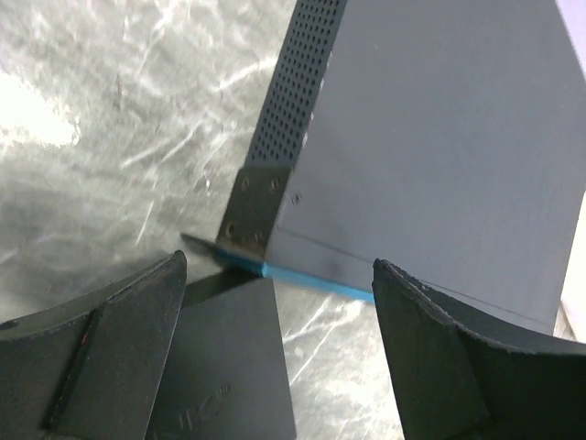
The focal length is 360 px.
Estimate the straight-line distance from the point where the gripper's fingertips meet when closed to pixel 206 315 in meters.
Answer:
0.04

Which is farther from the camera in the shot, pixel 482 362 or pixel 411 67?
pixel 411 67

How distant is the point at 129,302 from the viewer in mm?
101

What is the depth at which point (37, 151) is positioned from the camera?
0.13 m

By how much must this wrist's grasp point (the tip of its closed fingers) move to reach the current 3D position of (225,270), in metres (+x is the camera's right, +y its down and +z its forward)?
(-0.028, 0.007, 0.033)

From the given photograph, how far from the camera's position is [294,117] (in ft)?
0.55

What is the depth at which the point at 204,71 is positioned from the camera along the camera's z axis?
166 mm

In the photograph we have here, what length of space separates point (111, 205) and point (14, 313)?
0.170 feet

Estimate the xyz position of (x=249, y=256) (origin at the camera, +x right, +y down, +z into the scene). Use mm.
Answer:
(-18, 15, 157)

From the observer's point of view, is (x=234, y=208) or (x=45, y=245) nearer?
(x=45, y=245)

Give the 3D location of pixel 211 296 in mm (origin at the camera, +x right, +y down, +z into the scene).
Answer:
(-35, 32, 156)

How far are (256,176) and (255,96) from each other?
44 millimetres

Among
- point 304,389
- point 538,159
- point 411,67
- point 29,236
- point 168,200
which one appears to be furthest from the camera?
point 538,159

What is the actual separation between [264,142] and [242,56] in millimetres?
44

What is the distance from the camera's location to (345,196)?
177 mm

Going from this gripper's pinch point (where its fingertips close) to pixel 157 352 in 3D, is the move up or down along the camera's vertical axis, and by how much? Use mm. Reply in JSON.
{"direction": "down", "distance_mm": 27}

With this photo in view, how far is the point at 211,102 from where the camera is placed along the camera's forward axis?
16.9 centimetres

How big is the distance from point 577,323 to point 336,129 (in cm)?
65.7

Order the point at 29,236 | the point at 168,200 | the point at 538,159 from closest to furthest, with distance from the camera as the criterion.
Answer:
the point at 29,236, the point at 168,200, the point at 538,159

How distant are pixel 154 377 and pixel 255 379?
0.196 feet

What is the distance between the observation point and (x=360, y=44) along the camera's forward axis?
175mm

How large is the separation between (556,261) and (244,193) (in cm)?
38.9

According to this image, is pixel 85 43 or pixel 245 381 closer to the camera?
pixel 85 43

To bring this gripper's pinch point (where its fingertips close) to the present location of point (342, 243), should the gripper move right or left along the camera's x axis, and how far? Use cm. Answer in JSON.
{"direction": "right", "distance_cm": 3.1}

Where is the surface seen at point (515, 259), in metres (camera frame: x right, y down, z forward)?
(0.201, 0.034, 0.318)

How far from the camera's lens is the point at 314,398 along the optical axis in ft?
0.78

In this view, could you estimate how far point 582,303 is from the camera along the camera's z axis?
535 mm
